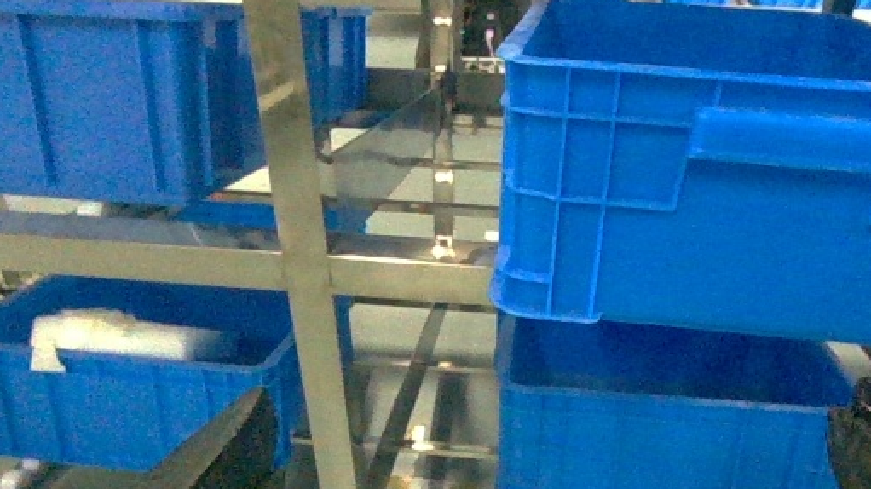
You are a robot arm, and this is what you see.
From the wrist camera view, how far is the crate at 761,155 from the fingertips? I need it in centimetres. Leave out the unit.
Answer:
31.3
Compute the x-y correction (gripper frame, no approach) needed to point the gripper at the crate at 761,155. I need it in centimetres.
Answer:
right by 13.3, then down by 8.0
